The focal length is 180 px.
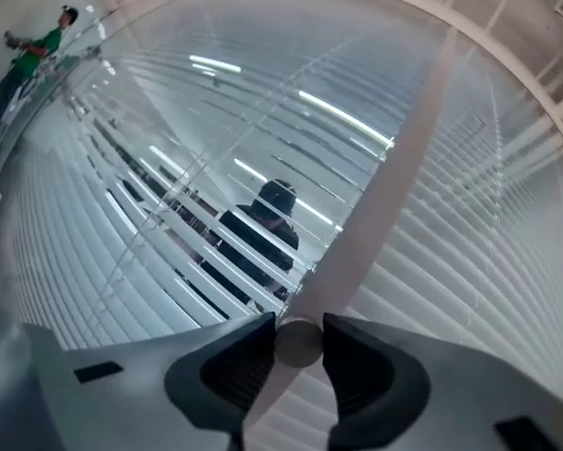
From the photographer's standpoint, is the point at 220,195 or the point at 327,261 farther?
the point at 220,195

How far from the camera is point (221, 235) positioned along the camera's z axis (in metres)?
0.162

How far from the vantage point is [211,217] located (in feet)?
0.550

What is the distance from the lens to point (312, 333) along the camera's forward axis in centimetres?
10.4

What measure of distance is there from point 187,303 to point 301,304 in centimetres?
9.7

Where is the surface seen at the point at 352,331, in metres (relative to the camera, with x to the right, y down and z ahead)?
(0.034, 0.052, 0.078)

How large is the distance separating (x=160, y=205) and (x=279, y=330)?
166mm

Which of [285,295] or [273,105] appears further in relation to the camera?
[273,105]

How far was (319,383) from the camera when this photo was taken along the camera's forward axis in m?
0.104

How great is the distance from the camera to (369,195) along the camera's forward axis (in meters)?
0.138

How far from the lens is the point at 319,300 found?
0.119 m

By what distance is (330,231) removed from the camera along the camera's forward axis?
15.4 cm

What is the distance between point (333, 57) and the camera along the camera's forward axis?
23.0 cm

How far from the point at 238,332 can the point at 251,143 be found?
0.587 feet

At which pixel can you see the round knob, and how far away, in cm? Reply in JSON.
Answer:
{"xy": [298, 342], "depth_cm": 10.4}

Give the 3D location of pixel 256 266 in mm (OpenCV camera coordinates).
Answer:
(-21, 34, 151)
